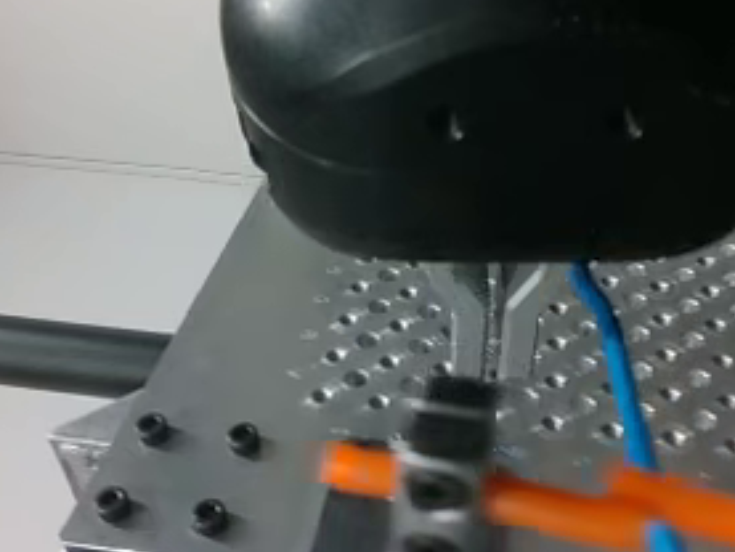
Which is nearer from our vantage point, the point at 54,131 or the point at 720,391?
the point at 720,391

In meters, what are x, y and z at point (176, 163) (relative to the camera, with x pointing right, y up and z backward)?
(-0.371, 0.219, -1.627)

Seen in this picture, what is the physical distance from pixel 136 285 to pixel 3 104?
1.636 ft

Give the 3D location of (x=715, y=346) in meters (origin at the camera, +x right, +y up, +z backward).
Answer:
(0.130, -0.026, -0.293)

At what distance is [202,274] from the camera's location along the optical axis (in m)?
1.435

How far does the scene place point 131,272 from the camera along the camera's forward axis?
1.446 m

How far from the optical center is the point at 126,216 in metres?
1.567

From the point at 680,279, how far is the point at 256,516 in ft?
0.642

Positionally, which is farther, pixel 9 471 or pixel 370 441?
pixel 9 471

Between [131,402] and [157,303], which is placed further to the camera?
[157,303]

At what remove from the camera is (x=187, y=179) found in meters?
1.654

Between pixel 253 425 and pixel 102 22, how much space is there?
1348 millimetres

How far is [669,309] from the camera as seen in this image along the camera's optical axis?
0.310m

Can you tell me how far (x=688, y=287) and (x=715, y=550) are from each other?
4.87 inches

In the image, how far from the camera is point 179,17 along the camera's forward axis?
1420 millimetres

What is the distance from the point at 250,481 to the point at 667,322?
0.169 metres

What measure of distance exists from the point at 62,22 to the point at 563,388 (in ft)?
4.648

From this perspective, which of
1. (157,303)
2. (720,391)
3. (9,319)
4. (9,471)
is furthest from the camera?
(157,303)

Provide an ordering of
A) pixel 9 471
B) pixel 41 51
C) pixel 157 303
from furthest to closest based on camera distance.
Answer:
pixel 41 51, pixel 157 303, pixel 9 471

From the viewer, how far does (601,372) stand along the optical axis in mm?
285

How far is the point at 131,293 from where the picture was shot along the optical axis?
1402 mm

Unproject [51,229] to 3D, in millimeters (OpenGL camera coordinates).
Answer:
(-576, 83, -1541)

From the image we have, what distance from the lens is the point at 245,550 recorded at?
0.235 meters
